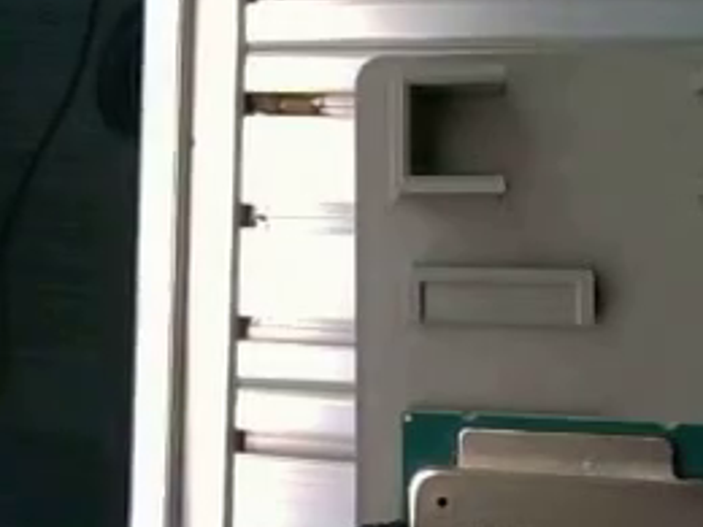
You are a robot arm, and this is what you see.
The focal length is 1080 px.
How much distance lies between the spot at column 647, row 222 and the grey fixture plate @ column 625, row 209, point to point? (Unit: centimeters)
Measured point to point, the spot at column 647, row 222 and the grey fixture plate @ column 625, row 209 are 0.8 centimeters apart.
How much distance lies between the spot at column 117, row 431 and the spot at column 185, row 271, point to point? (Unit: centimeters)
Measured point to point, the spot at column 117, row 431 and the spot at column 185, row 271 are 86.5 centimeters apart.
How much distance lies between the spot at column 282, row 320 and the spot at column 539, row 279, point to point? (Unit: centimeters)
Measured point to point, the spot at column 282, row 320 and the spot at column 539, row 279 are 8.7 centimeters apart.
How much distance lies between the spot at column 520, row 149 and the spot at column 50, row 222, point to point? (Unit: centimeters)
Measured point to point, the spot at column 520, row 149 and the spot at column 50, row 222 are 91.1 centimeters apart.
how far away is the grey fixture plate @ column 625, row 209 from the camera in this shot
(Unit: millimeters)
The depth of the grey fixture plate @ column 625, row 209 is 362 millimeters.
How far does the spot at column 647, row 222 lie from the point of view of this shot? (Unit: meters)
The spot at column 647, row 222 lies at roughly 0.362 meters from the camera.
